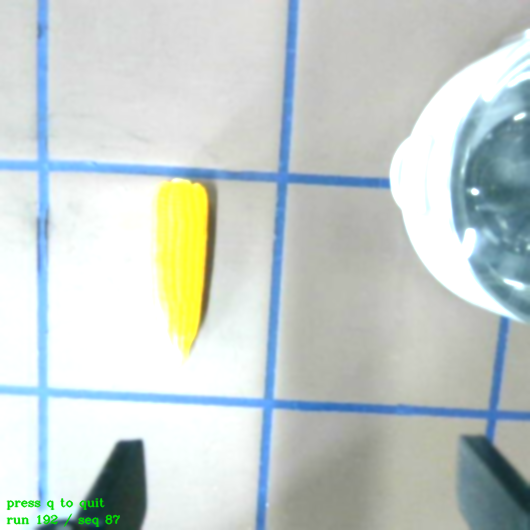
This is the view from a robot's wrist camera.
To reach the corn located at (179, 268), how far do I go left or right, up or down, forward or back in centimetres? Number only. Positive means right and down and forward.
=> [-9, -2, +32]
